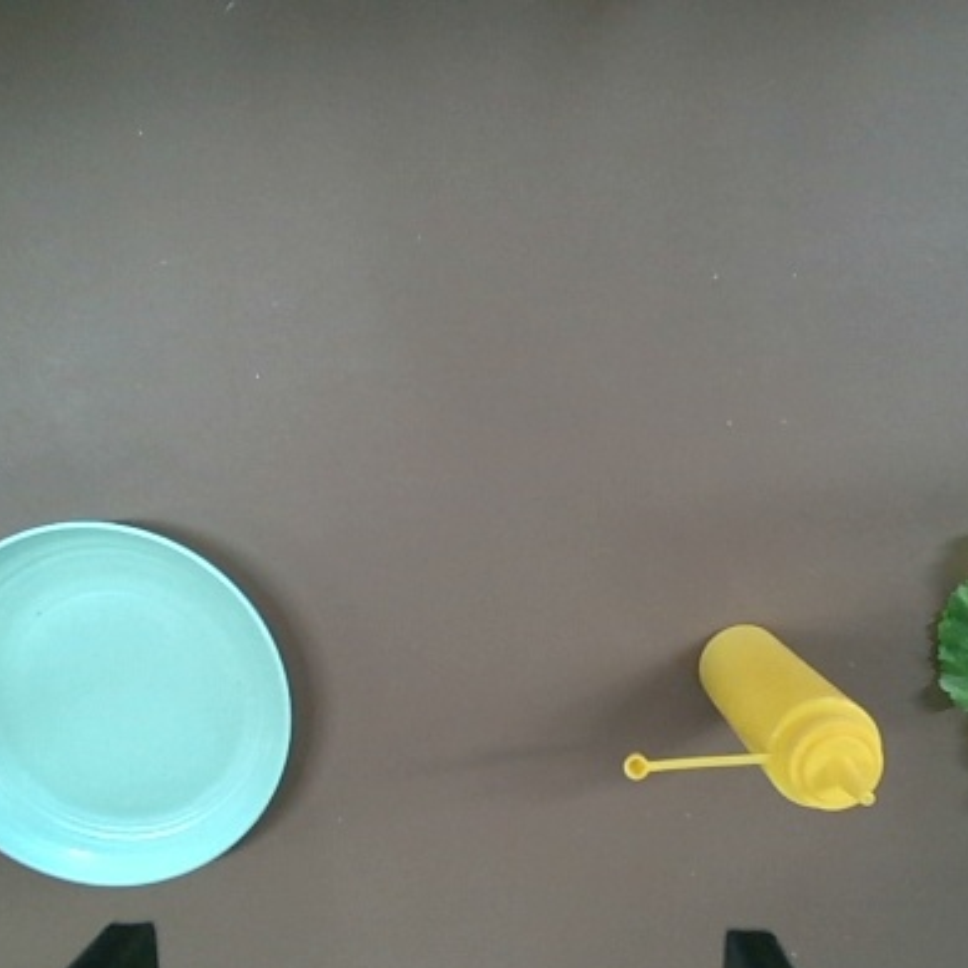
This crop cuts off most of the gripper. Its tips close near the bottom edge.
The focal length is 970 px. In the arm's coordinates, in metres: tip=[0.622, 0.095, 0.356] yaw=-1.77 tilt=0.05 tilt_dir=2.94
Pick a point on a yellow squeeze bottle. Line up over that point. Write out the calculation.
Yellow squeeze bottle: at (809, 735)
Where the gripper would land: (487, 600)
Gap right in the image ~ 0.131 m
Gap up in the image ~ -0.032 m
Image right, in the arm's axes = (cos(yaw), sin(yaw)) = (cos(-1.77), sin(-1.77)) = (-0.198, -0.980)
Image up, in the arm's axes = (-sin(yaw), cos(yaw)) = (0.980, -0.198)
Move = gap right * image right + gap up * image up = 0.131 * (-0.198, -0.980) + (-0.032) * (0.980, -0.198) = (-0.057, -0.122) m
New position = tip + move = (0.622, 0.095) + (-0.057, -0.122) = (0.565, -0.027) m
Distance to move = sqrt((-0.057)**2 + (-0.122)**2) = 0.135 m
Lined up already (within 0.02 m)? 0.135 >= 0.02, so no
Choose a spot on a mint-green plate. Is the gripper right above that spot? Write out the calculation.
Mint-green plate: at (100, 702)
Where the gripper would land: (487, 600)
Gap right in the image ~ -0.210 m
Gap up in the image ~ -0.054 m
Image right, in the arm's axes = (cos(yaw), sin(yaw)) = (cos(-1.77), sin(-1.77)) = (-0.198, -0.980)
Image up, in the arm's axes = (-sin(yaw), cos(yaw)) = (0.980, -0.198)
Move = gap right * image right + gap up * image up = -0.210 * (-0.198, -0.980) + (-0.054) * (0.980, -0.198) = (-0.011, 0.216) m
New position = tip + move = (0.622, 0.095) + (-0.011, 0.216) = (0.611, 0.311) m
Distance to move = sqrt((-0.011)**2 + 0.216**2) = 0.216 m
Lined up (within 0.02 m)? 0.216 >= 0.02, so no
